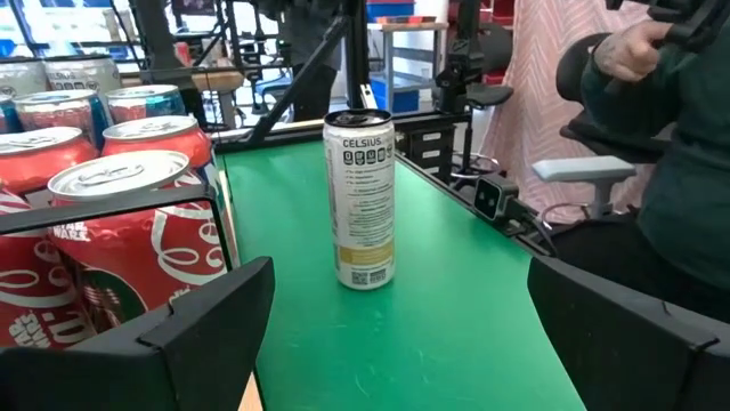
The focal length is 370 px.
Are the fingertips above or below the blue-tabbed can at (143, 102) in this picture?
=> The fingertips appear below the blue-tabbed can at (143, 102) in the picture.
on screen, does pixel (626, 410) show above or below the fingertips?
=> In the 2D image, pixel (626, 410) is below the fingertips.
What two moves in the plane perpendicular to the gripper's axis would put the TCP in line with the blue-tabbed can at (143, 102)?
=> Move 18.6 centimeters left and 3.6 centimeters up.
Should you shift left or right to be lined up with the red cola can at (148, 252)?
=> left
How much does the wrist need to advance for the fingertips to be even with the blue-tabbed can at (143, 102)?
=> Approx. 19.8 centimeters.
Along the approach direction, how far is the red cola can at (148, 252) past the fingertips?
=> Roughly 0.7 centimeters.
